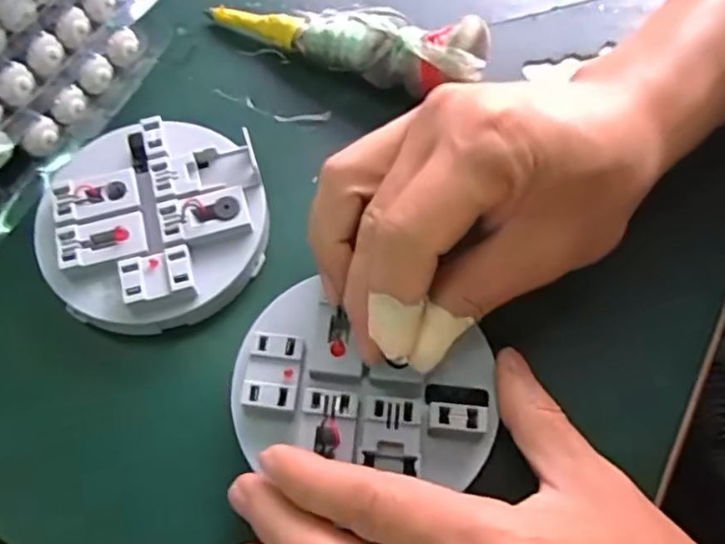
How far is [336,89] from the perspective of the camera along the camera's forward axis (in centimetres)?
33.1

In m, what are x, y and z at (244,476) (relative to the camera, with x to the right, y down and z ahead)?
(-0.044, 0.076, 0.234)

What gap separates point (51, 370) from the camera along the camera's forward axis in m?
0.29

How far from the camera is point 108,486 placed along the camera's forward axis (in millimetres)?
281

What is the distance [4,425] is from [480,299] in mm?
223

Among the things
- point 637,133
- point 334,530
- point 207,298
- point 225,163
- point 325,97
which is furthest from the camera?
point 325,97

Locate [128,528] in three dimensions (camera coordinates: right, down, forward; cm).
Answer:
(-10.3, 11.2, 27.2)

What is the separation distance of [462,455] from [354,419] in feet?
0.14

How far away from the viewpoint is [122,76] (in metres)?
0.33

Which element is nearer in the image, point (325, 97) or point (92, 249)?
point (92, 249)

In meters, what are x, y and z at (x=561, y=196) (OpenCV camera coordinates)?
(0.068, -0.026, 0.222)

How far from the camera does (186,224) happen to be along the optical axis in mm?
273

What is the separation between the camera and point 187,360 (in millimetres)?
300

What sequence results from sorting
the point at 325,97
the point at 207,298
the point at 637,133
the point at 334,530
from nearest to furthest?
the point at 334,530, the point at 637,133, the point at 207,298, the point at 325,97

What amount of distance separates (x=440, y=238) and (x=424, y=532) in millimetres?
91

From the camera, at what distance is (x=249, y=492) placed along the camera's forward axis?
22.8cm

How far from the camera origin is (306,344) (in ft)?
0.82

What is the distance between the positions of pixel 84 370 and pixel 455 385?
175 millimetres

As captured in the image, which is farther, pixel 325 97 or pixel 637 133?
pixel 325 97

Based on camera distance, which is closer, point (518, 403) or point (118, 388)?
point (518, 403)

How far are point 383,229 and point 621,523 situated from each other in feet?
0.39

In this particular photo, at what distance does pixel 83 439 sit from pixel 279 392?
0.11 meters

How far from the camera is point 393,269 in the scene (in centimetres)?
20.5
